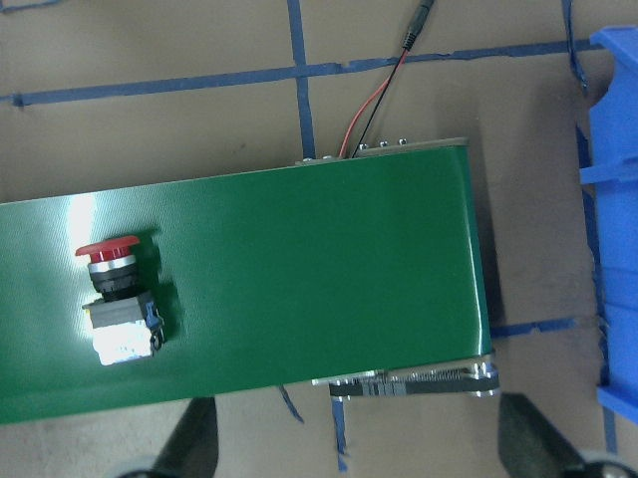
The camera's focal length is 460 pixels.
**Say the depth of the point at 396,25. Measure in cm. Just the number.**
39.2

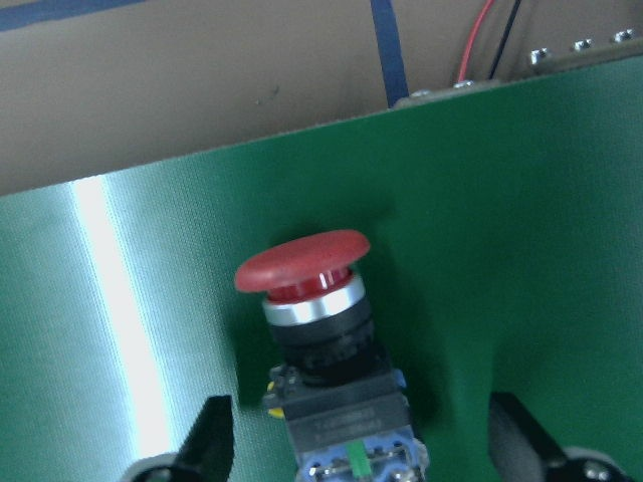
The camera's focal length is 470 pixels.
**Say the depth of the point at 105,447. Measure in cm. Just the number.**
15.9

